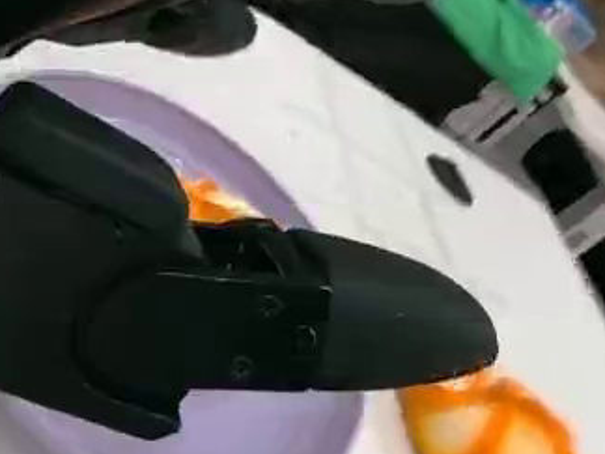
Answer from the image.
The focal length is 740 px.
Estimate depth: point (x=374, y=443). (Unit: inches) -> ~14.1 in.
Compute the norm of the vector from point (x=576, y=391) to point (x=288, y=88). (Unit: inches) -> ~12.4 in.
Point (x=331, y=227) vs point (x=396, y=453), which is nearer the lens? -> Point (x=396, y=453).
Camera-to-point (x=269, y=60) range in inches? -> ~21.7 in.
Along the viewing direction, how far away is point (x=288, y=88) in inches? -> ~21.4 in.
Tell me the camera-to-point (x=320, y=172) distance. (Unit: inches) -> ~19.5 in.
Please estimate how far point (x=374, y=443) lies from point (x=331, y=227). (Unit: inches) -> ~5.7 in.
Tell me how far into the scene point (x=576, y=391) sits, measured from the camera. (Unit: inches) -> ~22.2 in.
